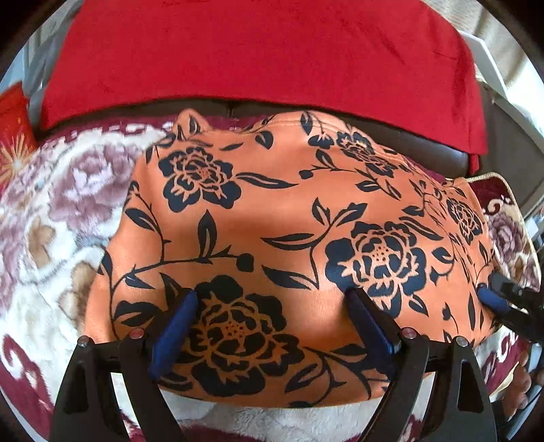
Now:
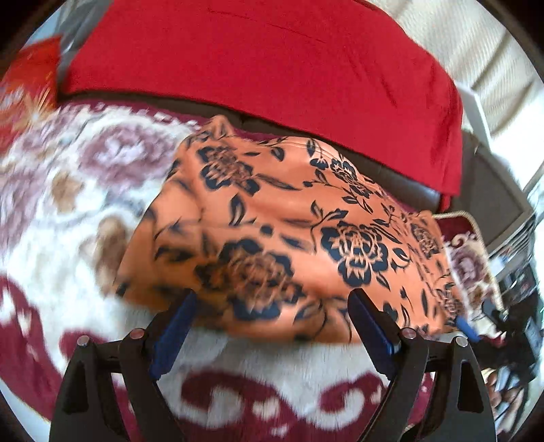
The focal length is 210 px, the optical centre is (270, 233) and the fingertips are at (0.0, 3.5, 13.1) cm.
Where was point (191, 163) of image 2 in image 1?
[152, 180]
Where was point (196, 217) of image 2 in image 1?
[157, 255]
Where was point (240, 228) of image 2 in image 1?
[212, 263]
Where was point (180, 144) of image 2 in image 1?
[140, 158]
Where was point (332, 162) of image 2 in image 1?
[338, 136]
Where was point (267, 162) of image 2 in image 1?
[250, 154]
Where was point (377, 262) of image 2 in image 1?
[411, 280]
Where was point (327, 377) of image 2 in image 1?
[342, 431]
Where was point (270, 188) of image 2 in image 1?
[254, 191]
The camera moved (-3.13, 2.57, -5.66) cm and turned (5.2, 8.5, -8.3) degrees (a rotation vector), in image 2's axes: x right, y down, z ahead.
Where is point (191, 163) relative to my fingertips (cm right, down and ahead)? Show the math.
In image 1: (152, 180)
Lens distortion: too large to triangulate
Depth by eye ≈ 19.5 cm
Right of the camera ≈ -8.0 cm
Down from the camera ≈ -7.2 cm
Offset = (right, down, depth) - fingertips = (-8.0, -7.2, 19.5) - (0.0, 3.5, 13.1) = (-8.0, -10.7, 6.4) cm
Between the fingers? no
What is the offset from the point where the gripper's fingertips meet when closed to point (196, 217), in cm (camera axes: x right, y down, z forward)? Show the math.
In image 1: (157, 255)
Lens distortion: too large to triangulate
Depth by eye ≈ 16.1 cm
Right of the camera ≈ -5.9 cm
Down from the camera ≈ -1.4 cm
Offset = (right, down, depth) - fingertips = (-5.9, -1.4, 16.1) - (0.0, 3.5, 13.1) = (-5.9, -4.9, 3.0) cm
Between the fingers? no
